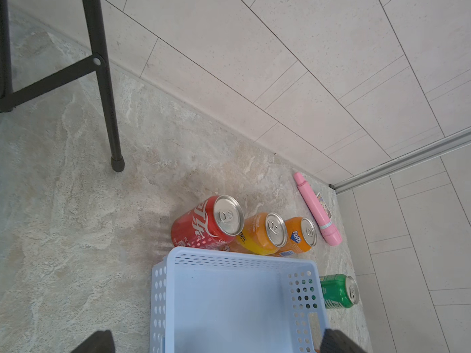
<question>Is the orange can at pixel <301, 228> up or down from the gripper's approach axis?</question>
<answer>Down.</answer>
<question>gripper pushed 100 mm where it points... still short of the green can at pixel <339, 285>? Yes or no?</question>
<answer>Yes.</answer>
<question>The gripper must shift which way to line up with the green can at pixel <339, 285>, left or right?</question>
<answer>Right.</answer>
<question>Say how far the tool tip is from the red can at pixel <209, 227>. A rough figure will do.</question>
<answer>Roughly 197 mm.</answer>
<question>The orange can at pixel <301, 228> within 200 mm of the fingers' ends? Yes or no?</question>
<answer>No.</answer>
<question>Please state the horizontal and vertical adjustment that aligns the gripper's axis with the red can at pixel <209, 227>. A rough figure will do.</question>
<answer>13 mm left, then 61 mm down.</answer>
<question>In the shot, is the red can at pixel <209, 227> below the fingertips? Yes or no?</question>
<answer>No.</answer>
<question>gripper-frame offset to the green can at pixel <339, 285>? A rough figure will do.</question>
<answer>240 mm right, then 241 mm down, then 273 mm forward.</answer>
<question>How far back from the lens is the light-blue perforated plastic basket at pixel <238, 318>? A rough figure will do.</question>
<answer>Roughly 393 mm.</answer>
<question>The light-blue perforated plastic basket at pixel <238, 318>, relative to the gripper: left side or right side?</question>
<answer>Right.</answer>
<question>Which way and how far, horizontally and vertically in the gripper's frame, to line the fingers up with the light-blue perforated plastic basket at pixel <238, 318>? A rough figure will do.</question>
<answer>34 mm right, then 248 mm down.</answer>
